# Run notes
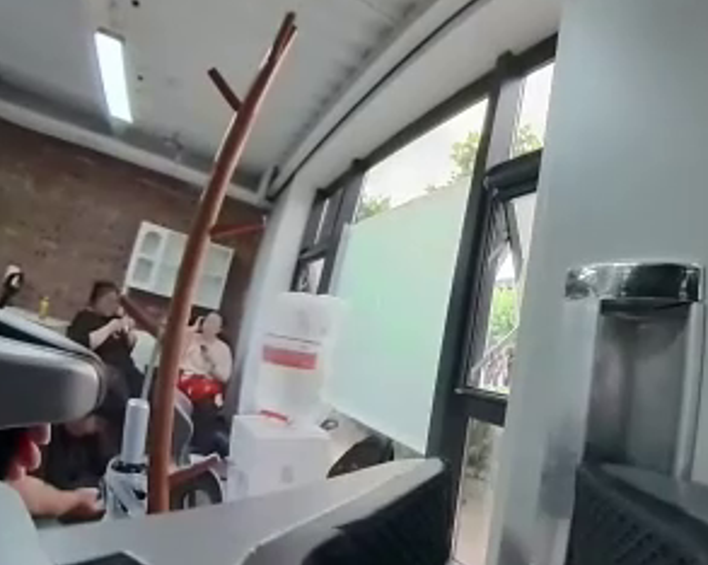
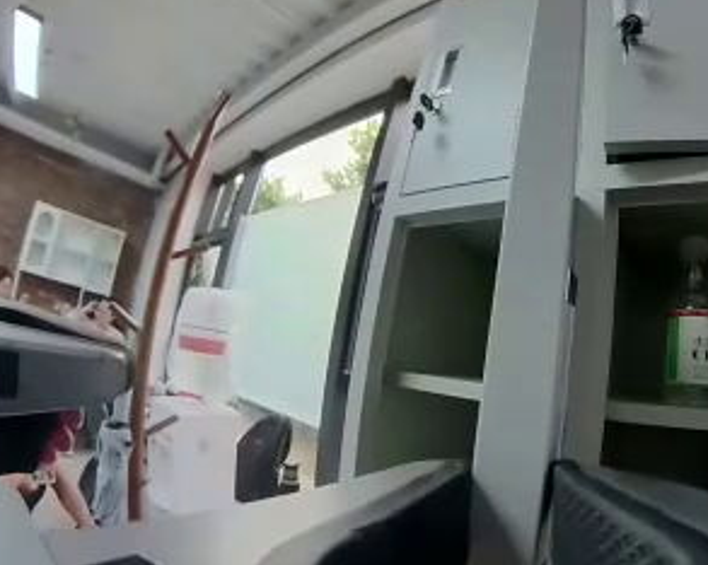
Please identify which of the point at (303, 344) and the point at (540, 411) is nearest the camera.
The nearer to the camera, of the point at (303, 344) and the point at (540, 411), is the point at (540, 411).
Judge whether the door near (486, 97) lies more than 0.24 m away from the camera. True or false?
True.
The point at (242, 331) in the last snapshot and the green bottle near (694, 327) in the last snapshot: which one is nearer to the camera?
Of the point at (242, 331) in the last snapshot and the green bottle near (694, 327) in the last snapshot, the one in front from the camera's view is the green bottle near (694, 327) in the last snapshot.
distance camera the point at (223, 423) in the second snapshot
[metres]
The camera is separated from the point at (223, 423) in the second snapshot by 1.66 m.
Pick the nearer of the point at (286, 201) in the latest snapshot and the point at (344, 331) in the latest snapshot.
Of the point at (286, 201) in the latest snapshot and the point at (344, 331) in the latest snapshot, the camera is closer to the point at (344, 331) in the latest snapshot.
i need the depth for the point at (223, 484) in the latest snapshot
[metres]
Looking through the camera, the point at (223, 484) in the latest snapshot is about 1.67 m away.
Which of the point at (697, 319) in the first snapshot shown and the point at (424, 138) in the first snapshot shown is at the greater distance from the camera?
Of the point at (697, 319) in the first snapshot shown and the point at (424, 138) in the first snapshot shown, the more distant from the viewpoint is the point at (424, 138) in the first snapshot shown.
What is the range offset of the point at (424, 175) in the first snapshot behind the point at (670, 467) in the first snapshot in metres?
Relative to the point at (670, 467) in the first snapshot, the point at (424, 175) in the first snapshot is further back by 2.04 m.
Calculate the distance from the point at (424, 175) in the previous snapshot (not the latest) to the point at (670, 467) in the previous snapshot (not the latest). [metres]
The point at (670, 467) in the previous snapshot (not the latest) lies at a distance from the point at (424, 175) in the previous snapshot (not the latest) of about 2.17 m.
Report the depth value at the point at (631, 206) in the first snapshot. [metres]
The point at (631, 206) in the first snapshot is at a depth of 0.09 m.
